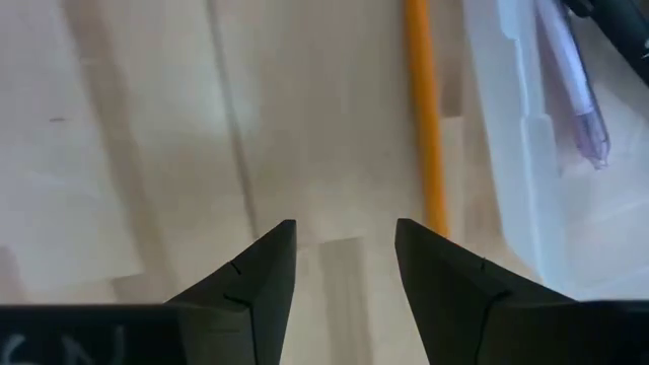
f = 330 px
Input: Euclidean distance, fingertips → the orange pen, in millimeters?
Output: approx. 76 millimetres
